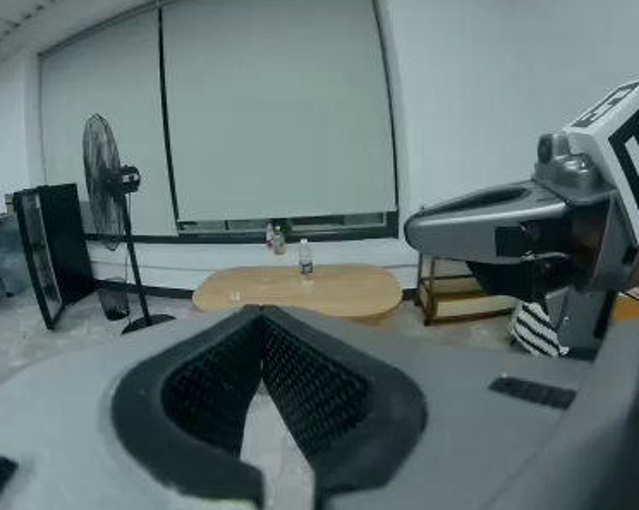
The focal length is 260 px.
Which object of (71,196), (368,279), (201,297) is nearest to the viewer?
(201,297)

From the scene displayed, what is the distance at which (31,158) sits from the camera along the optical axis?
155.0 cm

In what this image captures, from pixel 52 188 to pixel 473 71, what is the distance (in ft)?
10.720

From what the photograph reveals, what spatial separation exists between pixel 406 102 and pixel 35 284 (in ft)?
9.246

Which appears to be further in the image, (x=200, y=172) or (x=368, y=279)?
(x=200, y=172)

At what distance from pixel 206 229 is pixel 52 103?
2.240 meters

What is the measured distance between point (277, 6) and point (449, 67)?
4.348 feet

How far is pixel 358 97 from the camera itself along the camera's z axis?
1.629 meters

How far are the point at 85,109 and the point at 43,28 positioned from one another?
1.043m

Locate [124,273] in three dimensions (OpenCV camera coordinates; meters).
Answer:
(-1.696, 0.264, 1.952)

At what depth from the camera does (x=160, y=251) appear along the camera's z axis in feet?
6.646

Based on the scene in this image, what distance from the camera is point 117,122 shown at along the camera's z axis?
1.605 meters

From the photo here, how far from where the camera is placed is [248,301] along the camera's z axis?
1.205m

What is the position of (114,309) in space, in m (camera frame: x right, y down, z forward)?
(-1.550, 0.530, 1.688)

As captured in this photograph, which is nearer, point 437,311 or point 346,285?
point 346,285

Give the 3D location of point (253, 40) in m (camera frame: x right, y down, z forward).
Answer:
(-0.427, -1.557, 1.426)

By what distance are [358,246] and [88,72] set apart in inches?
115.77

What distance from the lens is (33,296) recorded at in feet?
5.489

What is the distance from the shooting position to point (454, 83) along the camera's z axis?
4.665 feet

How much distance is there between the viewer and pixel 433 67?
1.385 m

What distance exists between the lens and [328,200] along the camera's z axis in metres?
1.907

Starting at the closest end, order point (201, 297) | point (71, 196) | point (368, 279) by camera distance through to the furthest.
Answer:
point (201, 297), point (368, 279), point (71, 196)
